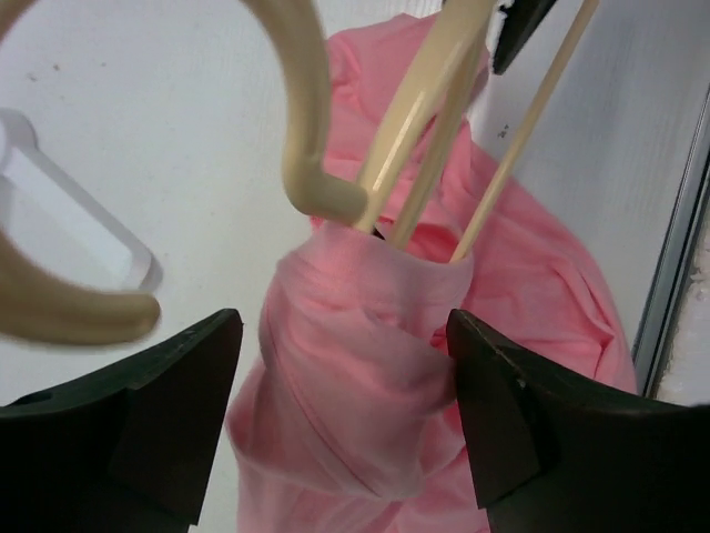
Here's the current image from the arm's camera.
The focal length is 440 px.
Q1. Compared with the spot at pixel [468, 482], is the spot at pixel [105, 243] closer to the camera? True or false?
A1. False.

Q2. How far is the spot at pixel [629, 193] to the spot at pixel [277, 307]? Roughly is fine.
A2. ~27 centimeters

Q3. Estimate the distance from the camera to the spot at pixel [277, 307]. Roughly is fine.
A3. 12 centimeters from the camera.

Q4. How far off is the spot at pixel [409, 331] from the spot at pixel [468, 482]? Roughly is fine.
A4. It comes to 23 centimeters.

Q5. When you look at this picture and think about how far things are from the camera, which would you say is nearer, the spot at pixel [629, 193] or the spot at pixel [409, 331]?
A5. Looks like the spot at pixel [409, 331].

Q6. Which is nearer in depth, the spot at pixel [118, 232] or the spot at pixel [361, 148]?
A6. Looks like the spot at pixel [361, 148].

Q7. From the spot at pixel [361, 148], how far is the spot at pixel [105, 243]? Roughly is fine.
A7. Somewhere around 22 centimeters.

